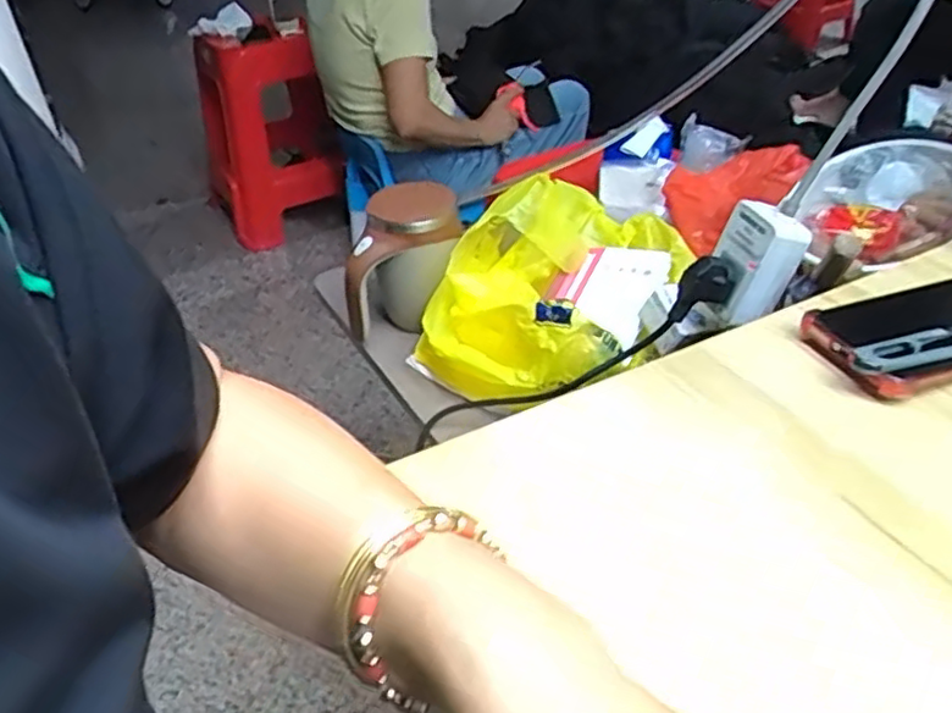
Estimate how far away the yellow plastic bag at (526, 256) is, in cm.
72.8
